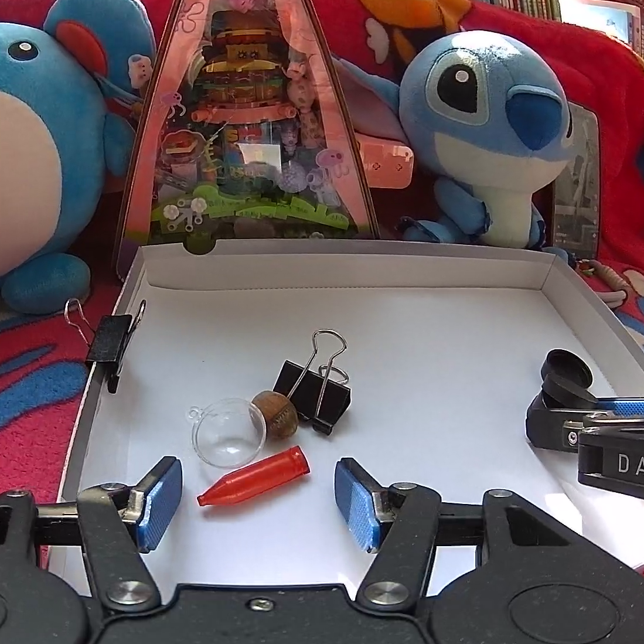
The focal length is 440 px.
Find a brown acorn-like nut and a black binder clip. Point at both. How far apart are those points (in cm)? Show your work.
Brown acorn-like nut: at (278, 409), depth ≈ 18.0 cm
Black binder clip: at (320, 399), depth ≈ 18.9 cm
Difference across the image ≈ 1.9 cm
Depth difference = 18.9 - 18.0 = 0.9 cm
Straight-line distance = sqrt(difference across the image^2 + depth difference^2) = sqrt(1.9^2 + 0.9^2) = 2.1 cm
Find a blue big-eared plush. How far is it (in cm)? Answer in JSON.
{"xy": [480, 108], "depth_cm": 21.4}
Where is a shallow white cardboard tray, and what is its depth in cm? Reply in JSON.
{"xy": [450, 330], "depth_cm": 24.7}
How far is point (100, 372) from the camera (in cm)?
17.9
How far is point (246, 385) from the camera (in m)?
0.212
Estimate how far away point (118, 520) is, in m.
0.084
